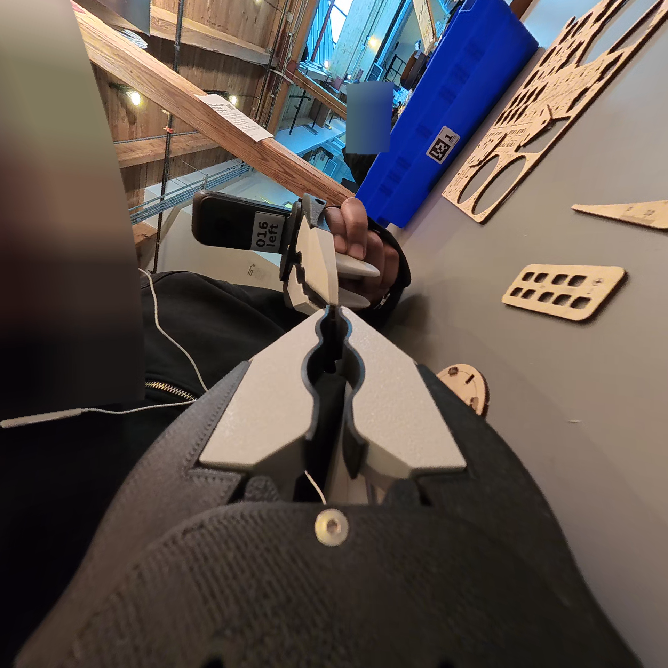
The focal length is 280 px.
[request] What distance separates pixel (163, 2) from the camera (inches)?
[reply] 110.3
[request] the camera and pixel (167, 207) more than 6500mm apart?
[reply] No
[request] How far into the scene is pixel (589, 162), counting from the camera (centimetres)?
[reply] 15.9
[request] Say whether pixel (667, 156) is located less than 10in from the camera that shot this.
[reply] Yes
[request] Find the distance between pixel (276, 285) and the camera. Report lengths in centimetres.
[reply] 426.7
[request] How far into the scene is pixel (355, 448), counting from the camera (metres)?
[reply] 0.073
